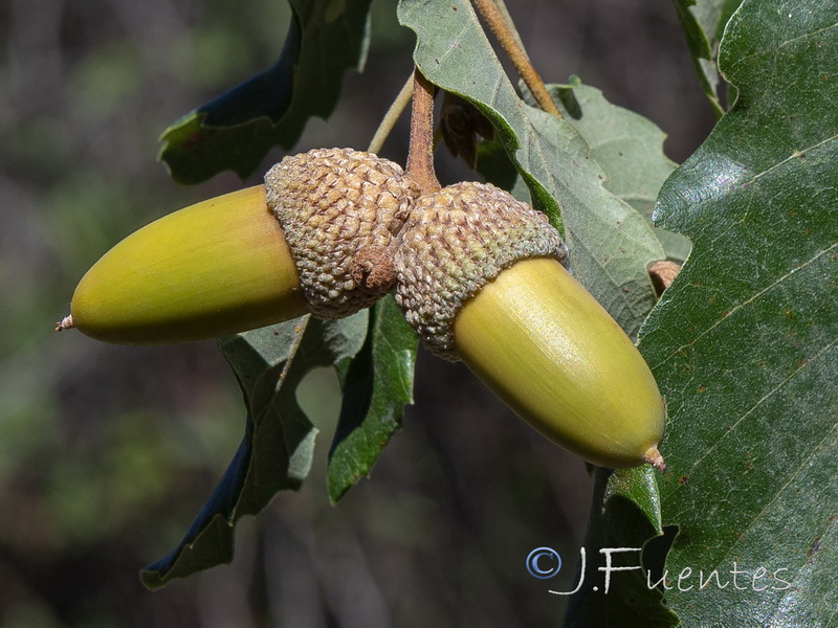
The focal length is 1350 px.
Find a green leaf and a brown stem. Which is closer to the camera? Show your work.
Green leaf: pixel (263, 433), depth ≈ 14.1 cm
Brown stem: pixel (422, 135), depth ≈ 11.9 cm
Depths: 11.9 < 14.1
Closer to the camera: brown stem
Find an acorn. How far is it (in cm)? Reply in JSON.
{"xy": [252, 255], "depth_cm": 11.5}
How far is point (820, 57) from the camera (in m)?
0.113
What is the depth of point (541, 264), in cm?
11.1
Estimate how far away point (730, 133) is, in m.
0.114
